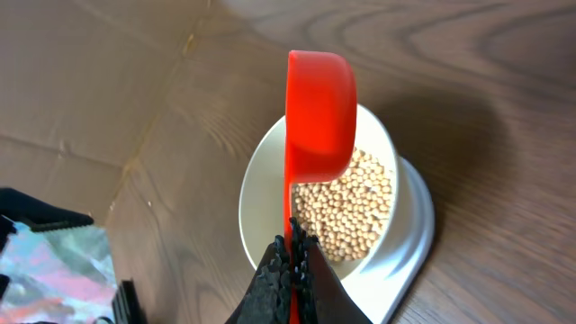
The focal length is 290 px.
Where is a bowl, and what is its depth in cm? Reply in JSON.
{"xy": [263, 184], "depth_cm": 31.5}
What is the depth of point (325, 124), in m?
0.108
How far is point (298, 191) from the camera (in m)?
0.329
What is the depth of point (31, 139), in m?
0.754
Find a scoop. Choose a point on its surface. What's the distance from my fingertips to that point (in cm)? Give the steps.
Where the fingertips would meet: pixel (284, 267), depth: about 9.5 cm
Scoop: pixel (320, 85), depth: about 11.0 cm
Ahead = object depth - fingertip depth = 11.0 - 9.5 = 1.5 cm
Right of the fingertips: about 1.4 cm
Down from the fingertips: about -6.3 cm
Total distance = sqrt(ahead^2 + right^2 + down^2) = sqrt(1.5^2 + 1.4^2 + (-6.3)^2) = 6.6 cm
